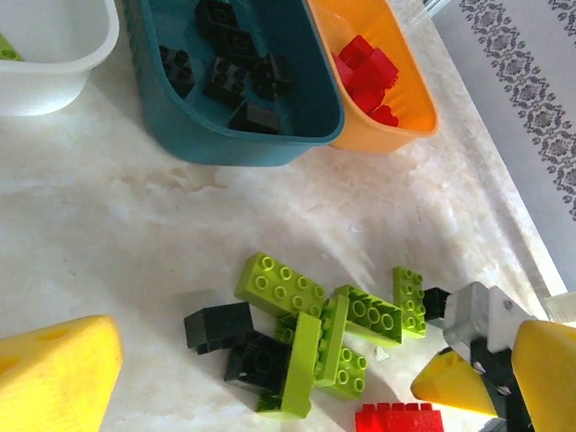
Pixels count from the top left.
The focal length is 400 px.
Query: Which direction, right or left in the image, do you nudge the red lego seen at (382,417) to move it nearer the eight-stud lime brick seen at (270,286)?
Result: left
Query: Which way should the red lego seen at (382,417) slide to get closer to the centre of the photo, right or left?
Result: left
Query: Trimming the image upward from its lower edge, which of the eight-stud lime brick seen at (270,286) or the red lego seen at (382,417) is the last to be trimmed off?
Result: the eight-stud lime brick
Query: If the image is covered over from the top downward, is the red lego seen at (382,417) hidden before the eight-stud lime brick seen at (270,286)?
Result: no
